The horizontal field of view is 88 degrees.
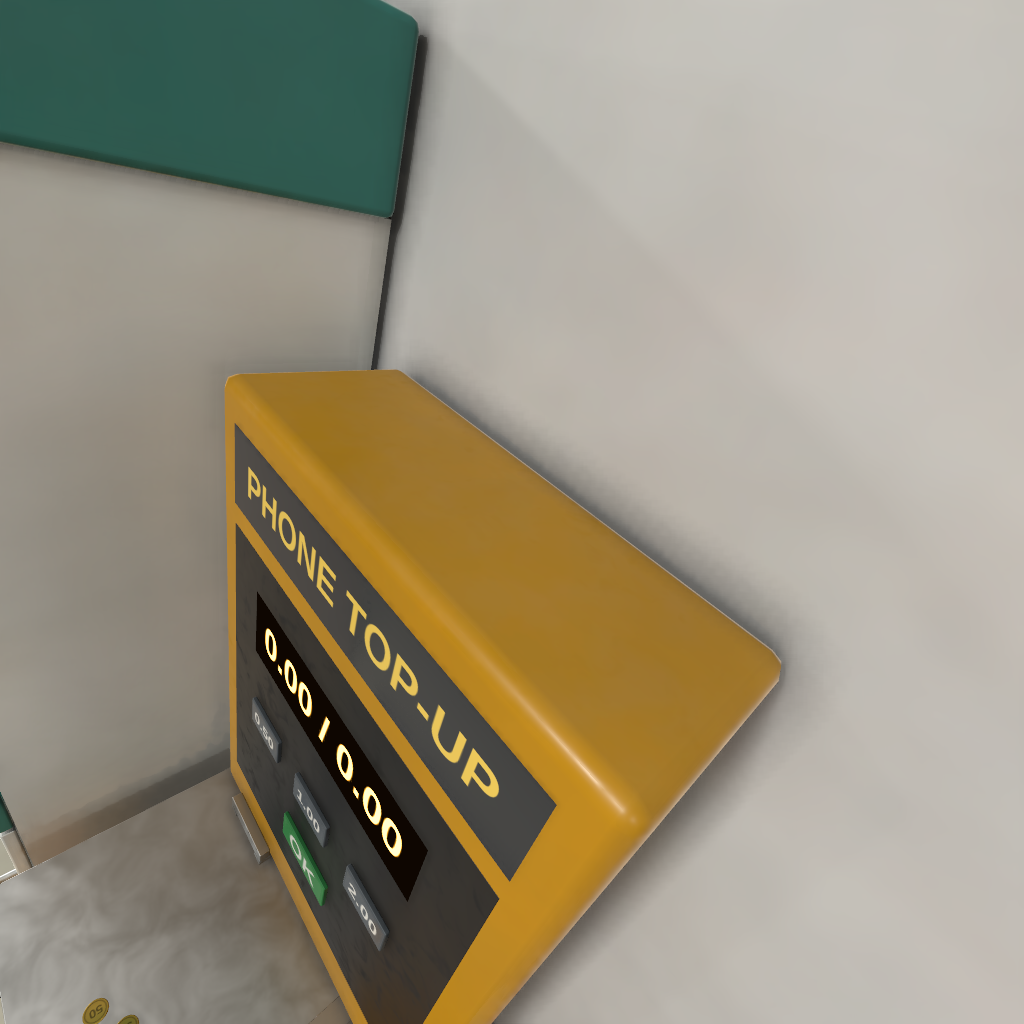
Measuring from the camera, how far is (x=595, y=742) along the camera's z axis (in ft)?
0.87

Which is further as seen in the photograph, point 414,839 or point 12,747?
point 12,747

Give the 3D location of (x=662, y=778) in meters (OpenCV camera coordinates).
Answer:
(0.074, 0.132, 0.261)

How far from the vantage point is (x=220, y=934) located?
0.68m

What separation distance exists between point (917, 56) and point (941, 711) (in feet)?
1.20

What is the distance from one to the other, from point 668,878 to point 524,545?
378mm

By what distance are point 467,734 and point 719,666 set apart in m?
0.17

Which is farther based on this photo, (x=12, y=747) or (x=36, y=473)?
(x=12, y=747)

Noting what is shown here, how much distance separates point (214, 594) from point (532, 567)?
1.755 feet

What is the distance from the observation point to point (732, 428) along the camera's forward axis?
0.38 metres

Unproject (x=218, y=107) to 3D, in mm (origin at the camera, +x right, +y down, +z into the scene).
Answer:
(-235, -324, 423)

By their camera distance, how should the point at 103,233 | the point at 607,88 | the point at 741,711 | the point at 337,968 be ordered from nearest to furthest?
the point at 741,711, the point at 607,88, the point at 103,233, the point at 337,968

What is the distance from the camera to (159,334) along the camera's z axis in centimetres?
49.3

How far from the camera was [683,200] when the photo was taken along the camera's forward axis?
1.206 feet

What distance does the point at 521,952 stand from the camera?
328 millimetres

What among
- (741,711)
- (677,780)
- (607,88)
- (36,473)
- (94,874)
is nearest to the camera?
(677,780)

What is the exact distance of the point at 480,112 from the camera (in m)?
0.47

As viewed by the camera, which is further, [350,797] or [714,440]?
[350,797]

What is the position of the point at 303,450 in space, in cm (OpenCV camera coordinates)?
(-16.4, -4.8, 41.6)

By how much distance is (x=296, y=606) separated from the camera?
0.47 meters

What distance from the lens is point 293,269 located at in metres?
0.54

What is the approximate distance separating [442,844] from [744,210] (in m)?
0.47

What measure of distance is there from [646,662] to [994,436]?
223 millimetres
